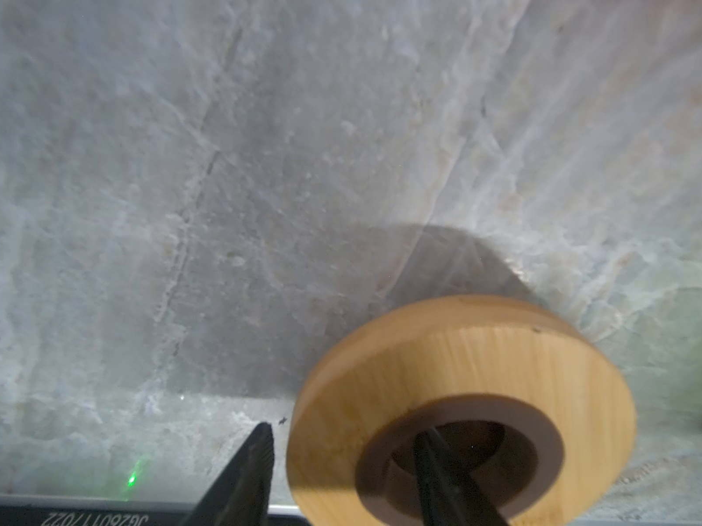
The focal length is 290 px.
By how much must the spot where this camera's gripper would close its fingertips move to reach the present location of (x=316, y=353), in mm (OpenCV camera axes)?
(-9, -24, 6)

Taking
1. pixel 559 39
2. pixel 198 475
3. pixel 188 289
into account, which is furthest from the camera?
pixel 198 475

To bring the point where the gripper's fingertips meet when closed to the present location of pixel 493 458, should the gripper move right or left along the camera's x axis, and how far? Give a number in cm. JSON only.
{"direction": "right", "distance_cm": 5.0}

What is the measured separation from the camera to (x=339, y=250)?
0.09 meters

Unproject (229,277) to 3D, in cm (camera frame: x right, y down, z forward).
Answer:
(-3.6, 0.4, 8.8)

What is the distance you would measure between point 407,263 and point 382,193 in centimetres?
2.1

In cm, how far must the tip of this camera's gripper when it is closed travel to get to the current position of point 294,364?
2.8

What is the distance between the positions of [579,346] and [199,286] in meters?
0.10

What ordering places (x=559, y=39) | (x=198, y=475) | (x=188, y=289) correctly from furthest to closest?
(x=198, y=475)
(x=188, y=289)
(x=559, y=39)

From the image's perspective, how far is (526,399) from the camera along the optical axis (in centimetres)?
7.4

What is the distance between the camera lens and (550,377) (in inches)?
2.81

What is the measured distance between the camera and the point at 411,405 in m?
0.07

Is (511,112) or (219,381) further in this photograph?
(219,381)

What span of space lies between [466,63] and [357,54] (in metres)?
0.03

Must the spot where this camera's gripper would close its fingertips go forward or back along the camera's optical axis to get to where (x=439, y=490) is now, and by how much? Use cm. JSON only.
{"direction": "back", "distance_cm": 2.4}

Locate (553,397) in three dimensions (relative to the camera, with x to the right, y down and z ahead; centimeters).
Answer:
(5.1, 3.2, 7.4)

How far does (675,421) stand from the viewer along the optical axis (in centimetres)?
11.9

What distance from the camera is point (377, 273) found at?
8.9 centimetres

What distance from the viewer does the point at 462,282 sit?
9.1 cm

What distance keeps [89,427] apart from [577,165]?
0.18 m

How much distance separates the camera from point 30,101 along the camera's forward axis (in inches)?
2.68

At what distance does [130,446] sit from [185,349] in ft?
0.19

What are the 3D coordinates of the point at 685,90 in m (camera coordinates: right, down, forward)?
(0.079, -0.038, 0.072)

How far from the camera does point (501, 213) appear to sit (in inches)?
3.25

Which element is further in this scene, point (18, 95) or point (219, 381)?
point (219, 381)

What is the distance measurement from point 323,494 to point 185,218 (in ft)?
0.28
